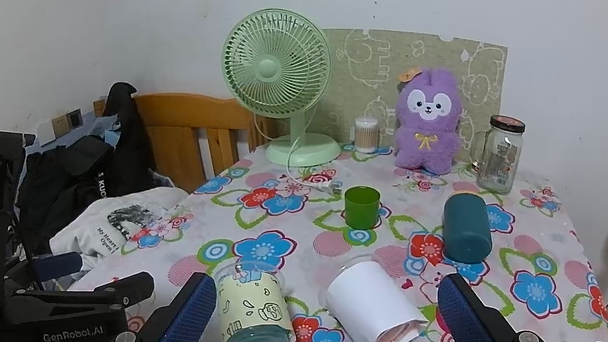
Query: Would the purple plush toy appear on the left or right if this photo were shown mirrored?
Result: Left.
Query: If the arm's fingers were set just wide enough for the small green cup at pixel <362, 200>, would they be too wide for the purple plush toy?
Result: No.
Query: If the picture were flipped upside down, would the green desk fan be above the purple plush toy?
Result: No.
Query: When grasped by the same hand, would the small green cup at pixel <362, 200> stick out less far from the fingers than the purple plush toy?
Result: Yes.
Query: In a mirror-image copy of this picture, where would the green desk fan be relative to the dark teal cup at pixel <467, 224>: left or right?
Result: Right.
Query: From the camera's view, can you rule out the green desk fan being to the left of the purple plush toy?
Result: No.
